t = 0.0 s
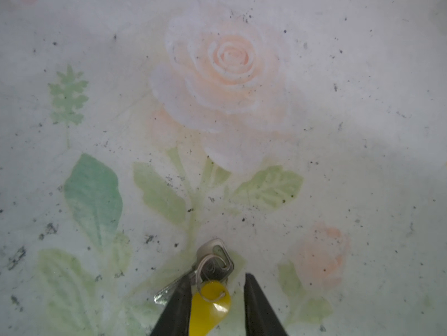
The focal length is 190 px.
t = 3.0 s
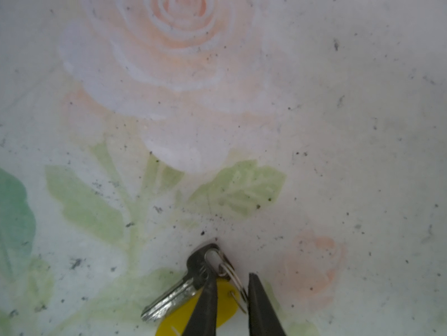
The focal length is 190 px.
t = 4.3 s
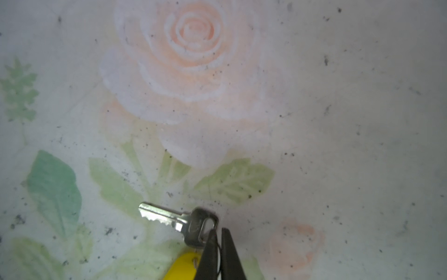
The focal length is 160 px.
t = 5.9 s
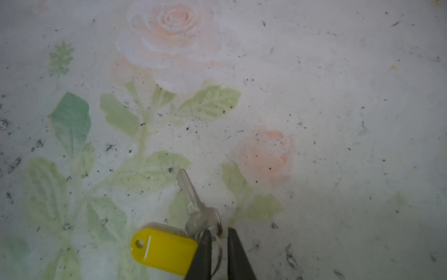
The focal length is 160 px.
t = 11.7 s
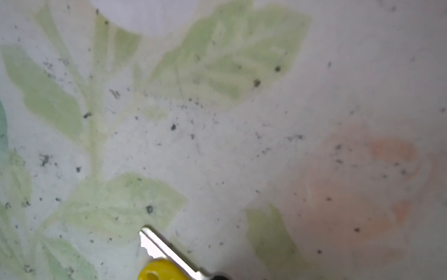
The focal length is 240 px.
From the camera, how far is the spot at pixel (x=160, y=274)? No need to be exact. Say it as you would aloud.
Ten centimetres.
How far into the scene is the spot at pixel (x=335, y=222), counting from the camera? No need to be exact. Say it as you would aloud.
Eight centimetres.
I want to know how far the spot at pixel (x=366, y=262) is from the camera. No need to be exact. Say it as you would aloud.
Eight centimetres.
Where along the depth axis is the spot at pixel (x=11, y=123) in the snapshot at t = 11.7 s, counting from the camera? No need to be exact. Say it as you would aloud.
Eleven centimetres.
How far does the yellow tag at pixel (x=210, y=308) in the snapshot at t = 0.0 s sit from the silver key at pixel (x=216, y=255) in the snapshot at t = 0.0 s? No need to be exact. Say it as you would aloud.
Three centimetres.
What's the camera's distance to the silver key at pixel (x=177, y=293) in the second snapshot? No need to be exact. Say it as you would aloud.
Ten centimetres.
